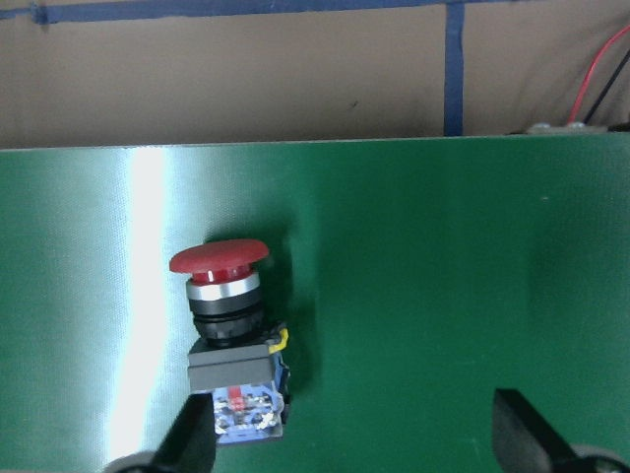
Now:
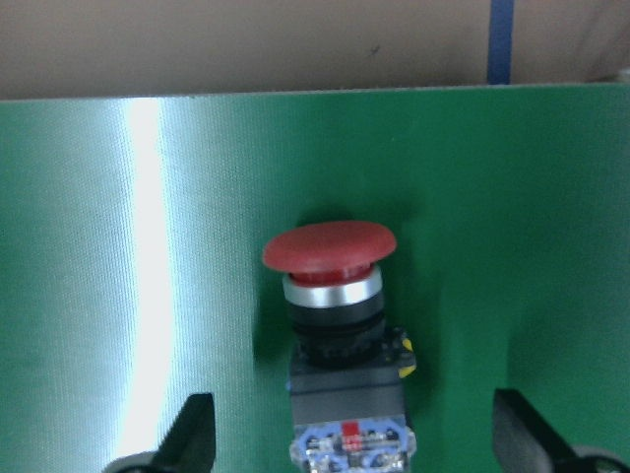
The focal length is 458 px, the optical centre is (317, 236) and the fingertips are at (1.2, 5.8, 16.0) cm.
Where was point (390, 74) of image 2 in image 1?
[366, 122]
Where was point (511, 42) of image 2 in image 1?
[462, 99]
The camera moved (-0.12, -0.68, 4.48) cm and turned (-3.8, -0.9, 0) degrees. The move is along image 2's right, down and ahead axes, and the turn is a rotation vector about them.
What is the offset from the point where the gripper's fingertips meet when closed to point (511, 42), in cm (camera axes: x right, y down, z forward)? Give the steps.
Same point in image 1: (462, 99)
Lens distortion: small
Without the rotation = (462, 99) rotated by (3.8, 0.9, 0) degrees = (473, 64)
Parallax in x = 473 − 511 = -38 px
Pixels from centre = 473 − 317 = 156 px
Depth = (focal length × move right − pixels from centre × move ahead) / parallax = (458 × (-0.12) − 156 × 4.48) / (-38) = (-54.96 − 698.88) / (-38) = -753.84 / (-38) = 19.8 cm
Right of the camera = (x − centre x) × depth / focal length = (511 − 317) × 19.8 / 458 = 8.4 cm
Down from the camera = (y − centre y) × depth / focal length = (42 − 236) × 19.8 / 458 = -8.4 cm
Offset = (right, down, depth) − fingertips = (8.4, -8.4, 19.8) − (1.2, 5.8, 16.0) = (7.2, -14.2, 3.8) cm
Would closing now pinch that exact spot? no
